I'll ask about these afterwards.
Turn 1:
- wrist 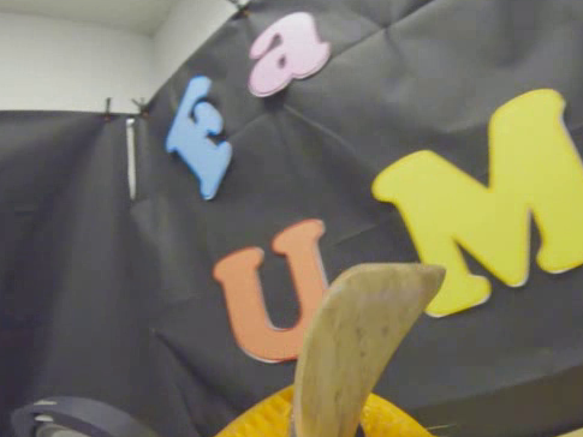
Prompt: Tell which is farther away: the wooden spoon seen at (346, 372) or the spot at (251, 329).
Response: the spot at (251, 329)

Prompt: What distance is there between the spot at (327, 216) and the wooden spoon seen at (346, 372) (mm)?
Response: 710 mm

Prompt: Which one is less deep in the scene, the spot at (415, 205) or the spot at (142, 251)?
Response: the spot at (415, 205)

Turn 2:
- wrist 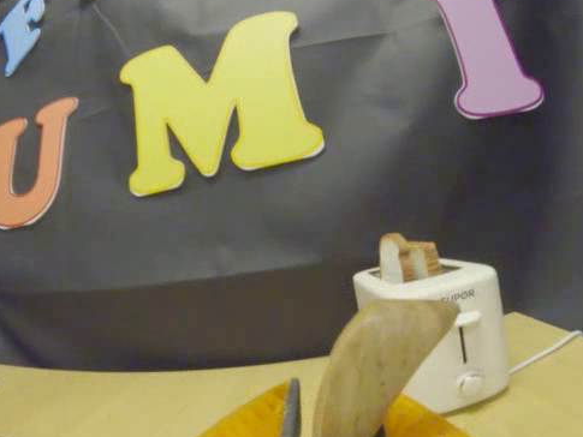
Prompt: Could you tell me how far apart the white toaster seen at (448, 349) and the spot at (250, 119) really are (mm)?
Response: 490 mm

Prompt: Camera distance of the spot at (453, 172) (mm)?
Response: 553 mm

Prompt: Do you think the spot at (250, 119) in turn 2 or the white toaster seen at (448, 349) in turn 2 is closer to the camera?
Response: the white toaster seen at (448, 349) in turn 2

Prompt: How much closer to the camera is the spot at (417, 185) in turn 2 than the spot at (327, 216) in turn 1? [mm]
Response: 235 mm

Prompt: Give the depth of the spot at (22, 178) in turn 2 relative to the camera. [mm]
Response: 756 mm

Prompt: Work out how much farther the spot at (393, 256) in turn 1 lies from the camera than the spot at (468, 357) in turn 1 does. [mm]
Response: 113 mm

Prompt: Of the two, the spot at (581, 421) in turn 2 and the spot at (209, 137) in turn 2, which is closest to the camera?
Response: the spot at (581, 421) in turn 2

